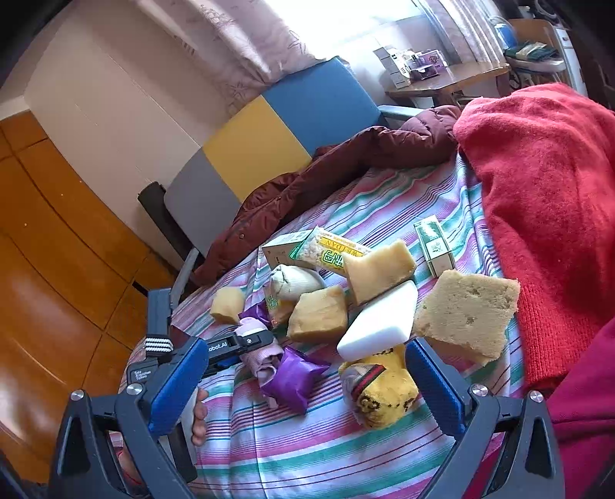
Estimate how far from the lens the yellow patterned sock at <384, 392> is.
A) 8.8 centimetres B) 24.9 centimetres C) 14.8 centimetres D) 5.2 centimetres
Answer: C)
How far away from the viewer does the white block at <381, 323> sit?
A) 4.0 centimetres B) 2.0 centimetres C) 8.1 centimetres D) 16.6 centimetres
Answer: D)
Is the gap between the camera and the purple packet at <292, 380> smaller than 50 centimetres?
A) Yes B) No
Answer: A)
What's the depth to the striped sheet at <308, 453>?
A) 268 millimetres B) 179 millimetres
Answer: B)
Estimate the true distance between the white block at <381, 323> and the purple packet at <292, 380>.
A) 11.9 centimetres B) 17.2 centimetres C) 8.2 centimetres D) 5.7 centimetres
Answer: A)
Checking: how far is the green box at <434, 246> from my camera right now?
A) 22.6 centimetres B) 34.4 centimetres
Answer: A)
